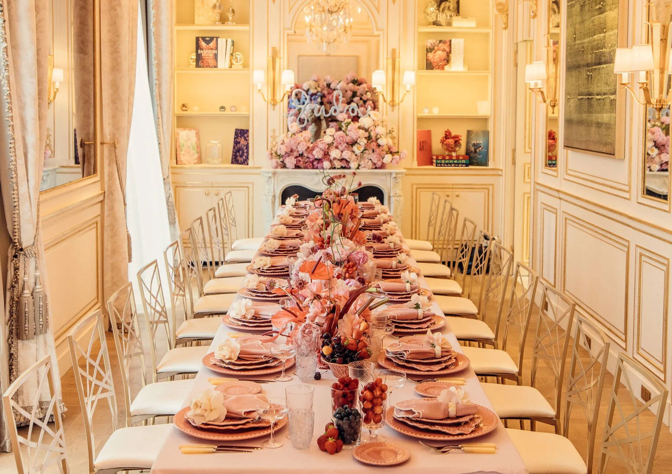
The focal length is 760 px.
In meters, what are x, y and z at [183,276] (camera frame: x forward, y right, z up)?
(4.62, -0.93, -0.24)

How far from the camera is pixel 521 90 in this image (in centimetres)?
781

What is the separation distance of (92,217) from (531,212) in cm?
372

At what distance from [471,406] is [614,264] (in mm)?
2909

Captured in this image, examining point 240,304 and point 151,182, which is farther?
point 151,182

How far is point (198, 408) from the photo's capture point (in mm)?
2119

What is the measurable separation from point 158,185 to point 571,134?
12.2 ft

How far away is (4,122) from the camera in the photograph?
358 centimetres

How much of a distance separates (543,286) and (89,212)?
10.8 feet

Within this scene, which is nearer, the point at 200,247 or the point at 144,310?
the point at 144,310

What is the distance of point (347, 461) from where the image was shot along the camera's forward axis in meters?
1.95

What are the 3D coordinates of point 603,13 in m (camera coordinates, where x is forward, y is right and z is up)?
(4.85, 1.71, 1.42)

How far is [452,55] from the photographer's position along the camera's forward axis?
8.23 m

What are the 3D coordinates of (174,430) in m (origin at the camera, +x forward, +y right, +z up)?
(2.13, -0.45, -0.54)

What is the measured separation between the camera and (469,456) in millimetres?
1979

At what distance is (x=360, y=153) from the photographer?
7.71 m

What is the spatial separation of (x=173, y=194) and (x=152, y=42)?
1.57 metres

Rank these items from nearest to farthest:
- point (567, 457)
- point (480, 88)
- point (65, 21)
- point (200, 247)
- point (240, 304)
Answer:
point (567, 457)
point (240, 304)
point (65, 21)
point (200, 247)
point (480, 88)

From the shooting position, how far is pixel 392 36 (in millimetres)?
8094

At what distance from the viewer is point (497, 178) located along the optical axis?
8.24 m

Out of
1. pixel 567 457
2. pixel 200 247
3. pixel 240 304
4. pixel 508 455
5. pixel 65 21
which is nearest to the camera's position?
pixel 508 455

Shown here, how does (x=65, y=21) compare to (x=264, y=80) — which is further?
(x=264, y=80)

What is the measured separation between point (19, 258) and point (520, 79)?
219 inches
